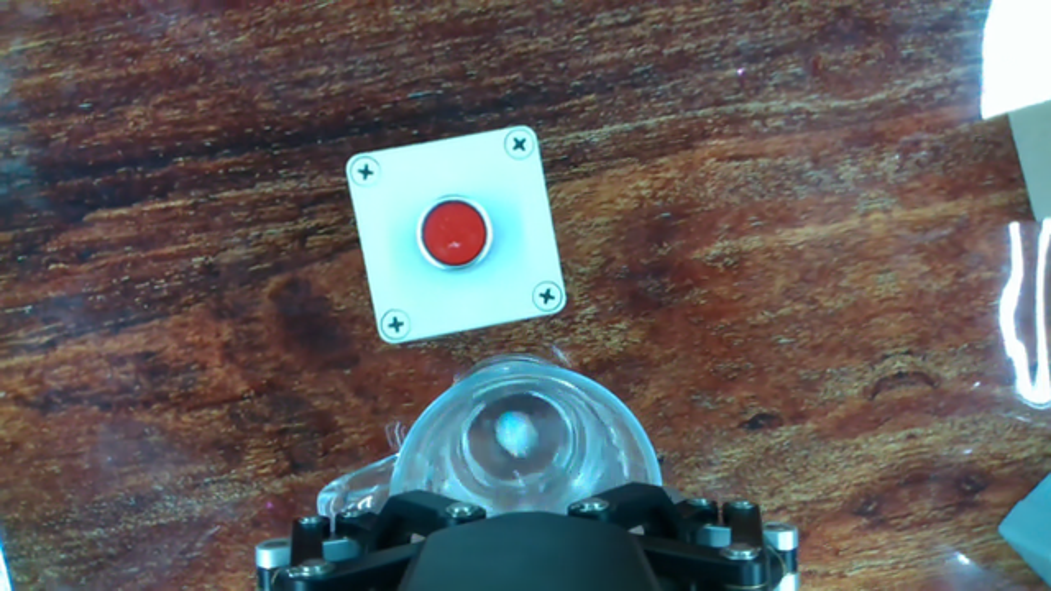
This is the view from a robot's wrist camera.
With the gripper opened to 0.99 centimetres, will the red-button box seen at (458, 235) fit between the fingers?
=> No
What's the camera's distance to the red-button box seen at (458, 235), in centimetres? Roughly is fine. Say it as you would aloud.
=> Twenty-seven centimetres
